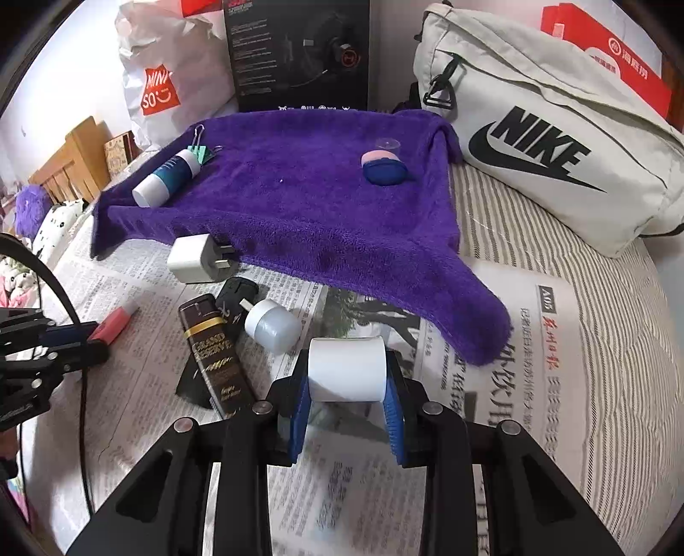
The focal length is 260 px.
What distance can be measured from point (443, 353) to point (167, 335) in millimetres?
168

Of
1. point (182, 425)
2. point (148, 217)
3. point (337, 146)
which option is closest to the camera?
point (182, 425)

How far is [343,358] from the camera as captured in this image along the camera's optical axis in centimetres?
10.5

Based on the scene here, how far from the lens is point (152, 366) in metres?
0.127

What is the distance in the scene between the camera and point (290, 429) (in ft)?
0.229

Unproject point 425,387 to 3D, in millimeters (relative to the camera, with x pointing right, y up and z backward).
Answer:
(39, -49, -122)

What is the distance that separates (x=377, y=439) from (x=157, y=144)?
526mm

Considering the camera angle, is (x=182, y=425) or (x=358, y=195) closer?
(x=182, y=425)

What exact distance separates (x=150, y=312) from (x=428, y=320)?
7.35 inches

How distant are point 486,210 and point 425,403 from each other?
19.1 cm

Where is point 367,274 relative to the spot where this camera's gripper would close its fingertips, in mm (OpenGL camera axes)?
(10, 45, -10)

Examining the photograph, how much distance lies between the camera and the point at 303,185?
0.697 feet

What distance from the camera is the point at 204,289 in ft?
0.524

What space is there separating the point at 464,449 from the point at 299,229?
0.121 meters

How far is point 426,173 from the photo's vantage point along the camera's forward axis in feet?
0.673

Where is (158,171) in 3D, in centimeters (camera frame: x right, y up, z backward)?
(-19.0, 12.0, -19.4)

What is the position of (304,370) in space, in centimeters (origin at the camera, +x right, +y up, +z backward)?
(-1.7, -3.2, -10.2)

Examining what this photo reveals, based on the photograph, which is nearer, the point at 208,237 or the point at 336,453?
the point at 336,453

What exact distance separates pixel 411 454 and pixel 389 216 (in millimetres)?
160

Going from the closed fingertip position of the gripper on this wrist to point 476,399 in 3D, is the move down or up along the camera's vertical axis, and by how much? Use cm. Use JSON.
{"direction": "down", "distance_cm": 1.9}

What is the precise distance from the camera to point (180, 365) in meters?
0.128

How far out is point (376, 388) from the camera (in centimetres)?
10.1

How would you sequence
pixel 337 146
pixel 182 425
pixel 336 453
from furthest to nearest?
1. pixel 337 146
2. pixel 336 453
3. pixel 182 425

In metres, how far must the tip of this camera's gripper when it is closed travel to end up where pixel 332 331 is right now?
0.021

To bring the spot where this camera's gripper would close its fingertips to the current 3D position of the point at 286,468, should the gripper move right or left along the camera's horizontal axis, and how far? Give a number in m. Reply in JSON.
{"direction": "left", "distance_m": 0.030}

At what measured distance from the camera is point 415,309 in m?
0.141

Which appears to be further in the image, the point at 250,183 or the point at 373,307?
the point at 250,183
